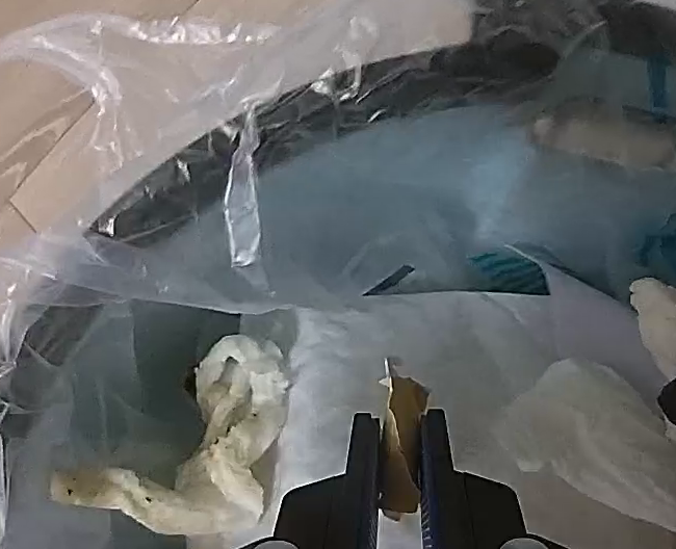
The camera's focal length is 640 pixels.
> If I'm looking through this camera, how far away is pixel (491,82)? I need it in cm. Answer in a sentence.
Along the camera's viewing axis, pixel (491,82) is 11.2 cm out.
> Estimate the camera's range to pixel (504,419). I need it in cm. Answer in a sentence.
Looking through the camera, pixel (504,419) is about 13.3 cm away.
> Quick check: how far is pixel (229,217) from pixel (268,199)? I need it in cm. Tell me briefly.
Straight-line distance, pixel (229,217) to pixel (268,199): 0.7 cm.
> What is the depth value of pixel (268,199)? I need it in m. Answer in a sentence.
The range from the camera to pixel (268,199) is 0.106 m.
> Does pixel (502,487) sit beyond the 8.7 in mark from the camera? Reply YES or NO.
NO
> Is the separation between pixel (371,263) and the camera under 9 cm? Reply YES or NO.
NO
